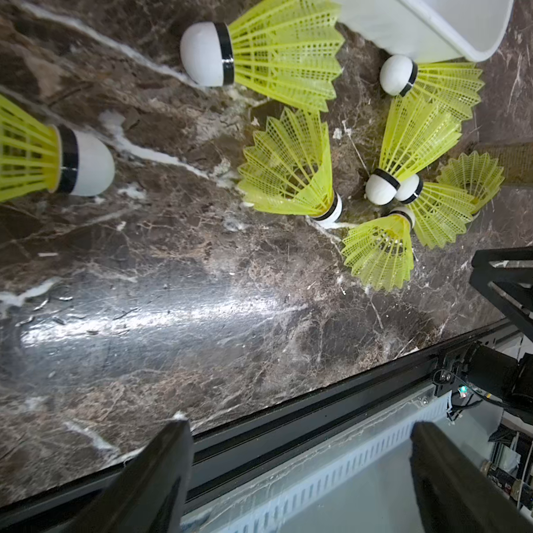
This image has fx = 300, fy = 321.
the outlying shuttlecock at (x=376, y=250) left or right of hand	Right
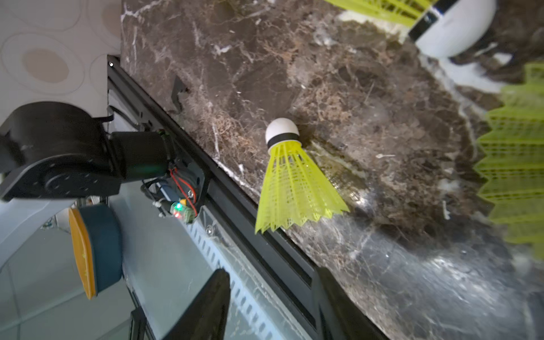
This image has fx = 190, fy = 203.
the neon yellow-green plastic shuttlecock at (x=403, y=12) left or right of hand	Right
